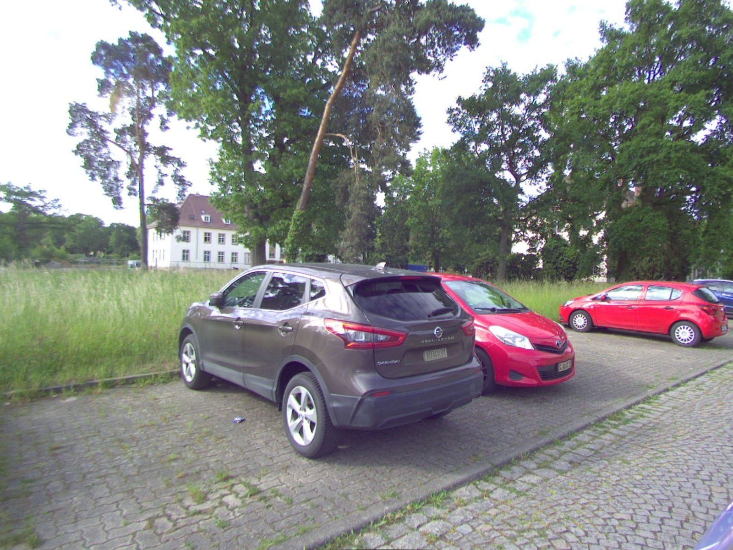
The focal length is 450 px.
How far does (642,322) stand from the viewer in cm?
1112

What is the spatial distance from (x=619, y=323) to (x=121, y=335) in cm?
1124

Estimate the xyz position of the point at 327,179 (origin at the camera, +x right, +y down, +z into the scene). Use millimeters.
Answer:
(-2397, -5656, 28012)

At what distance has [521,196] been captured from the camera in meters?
34.0

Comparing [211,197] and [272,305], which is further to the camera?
[211,197]

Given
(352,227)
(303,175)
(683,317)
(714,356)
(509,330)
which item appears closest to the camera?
(509,330)

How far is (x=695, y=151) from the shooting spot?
34795mm

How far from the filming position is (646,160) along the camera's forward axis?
34563mm

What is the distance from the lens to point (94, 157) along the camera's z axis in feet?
138

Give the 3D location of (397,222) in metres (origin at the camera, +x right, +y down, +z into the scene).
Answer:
(4.12, -6.48, 58.85)

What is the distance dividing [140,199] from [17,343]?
39118mm

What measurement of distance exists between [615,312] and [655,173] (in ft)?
93.2

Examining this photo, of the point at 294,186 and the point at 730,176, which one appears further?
the point at 730,176

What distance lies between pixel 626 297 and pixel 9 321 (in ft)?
42.8

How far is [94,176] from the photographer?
41.3 m

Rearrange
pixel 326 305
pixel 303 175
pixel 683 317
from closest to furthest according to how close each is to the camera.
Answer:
pixel 326 305, pixel 683 317, pixel 303 175

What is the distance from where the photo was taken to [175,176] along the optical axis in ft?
140

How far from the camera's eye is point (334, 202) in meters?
30.2

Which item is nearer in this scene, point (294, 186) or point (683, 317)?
point (683, 317)

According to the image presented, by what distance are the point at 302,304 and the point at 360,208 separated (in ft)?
76.1

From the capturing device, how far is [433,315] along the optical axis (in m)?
3.89

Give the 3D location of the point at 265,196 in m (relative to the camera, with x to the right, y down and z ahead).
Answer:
(-6.34, -4.75, 28.91)

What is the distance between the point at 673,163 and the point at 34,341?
129 ft
